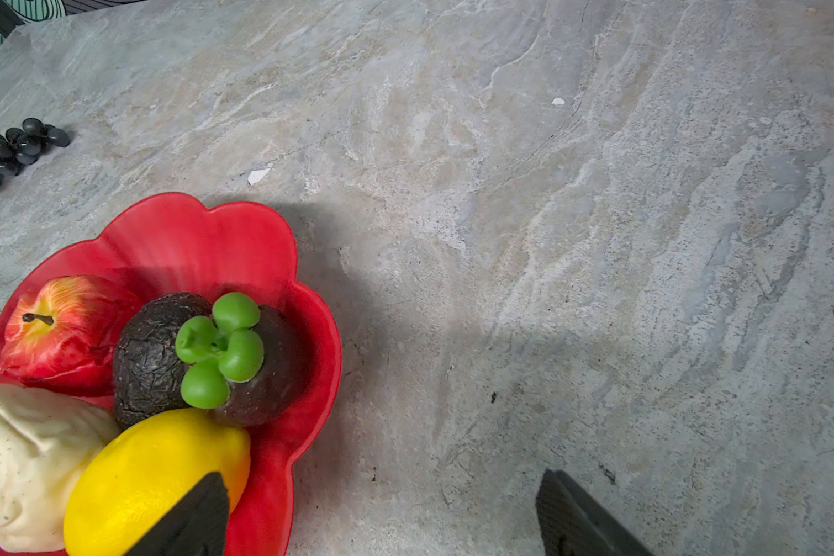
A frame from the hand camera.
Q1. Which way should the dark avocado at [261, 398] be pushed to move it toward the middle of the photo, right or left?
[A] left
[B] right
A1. [B]

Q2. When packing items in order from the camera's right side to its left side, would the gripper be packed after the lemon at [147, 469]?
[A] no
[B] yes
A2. [A]

